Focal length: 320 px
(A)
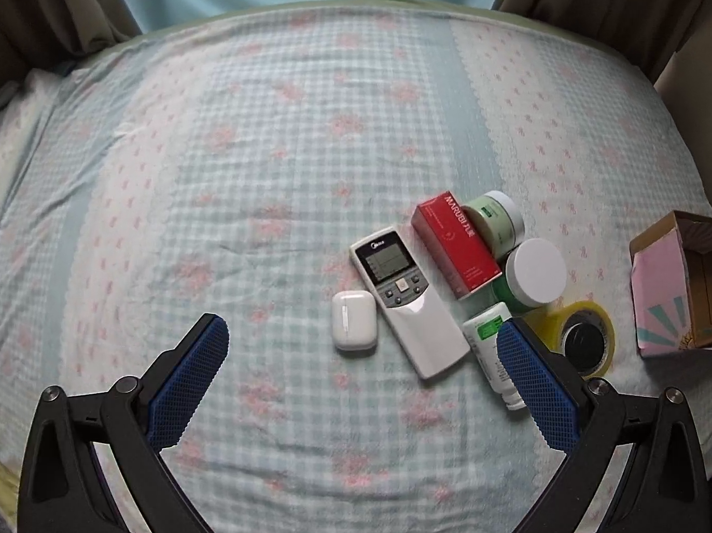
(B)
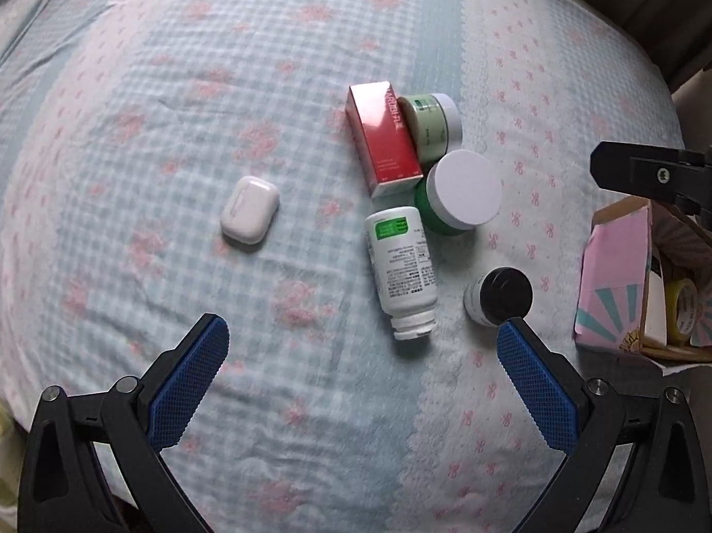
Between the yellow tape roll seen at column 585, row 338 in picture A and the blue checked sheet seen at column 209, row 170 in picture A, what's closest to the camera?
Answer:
The yellow tape roll
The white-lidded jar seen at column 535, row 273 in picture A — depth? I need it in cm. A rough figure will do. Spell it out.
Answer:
Twenty-eight centimetres
